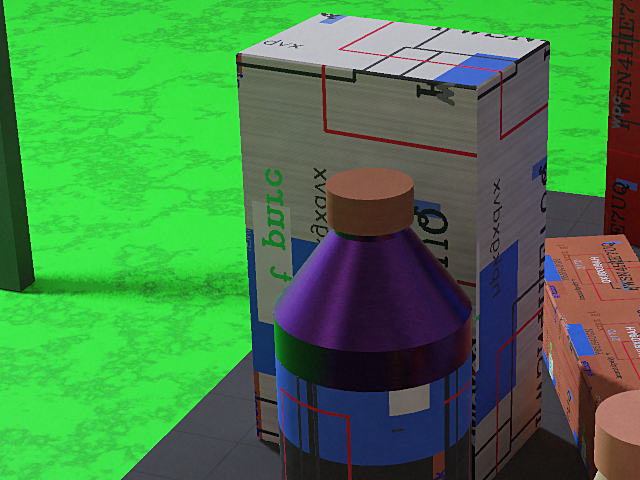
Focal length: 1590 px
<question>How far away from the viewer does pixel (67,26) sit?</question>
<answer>Approx. 3648 mm</answer>
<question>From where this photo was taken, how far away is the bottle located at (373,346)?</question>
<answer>Approx. 525 mm</answer>
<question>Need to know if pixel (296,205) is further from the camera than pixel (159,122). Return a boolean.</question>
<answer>False</answer>
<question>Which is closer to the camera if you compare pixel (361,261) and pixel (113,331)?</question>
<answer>Pixel (361,261)</answer>
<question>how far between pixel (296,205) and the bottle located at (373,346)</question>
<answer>Approx. 116 mm</answer>
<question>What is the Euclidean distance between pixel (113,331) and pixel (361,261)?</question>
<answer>Approx. 1684 mm</answer>
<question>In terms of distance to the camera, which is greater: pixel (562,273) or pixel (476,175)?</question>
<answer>Pixel (562,273)</answer>
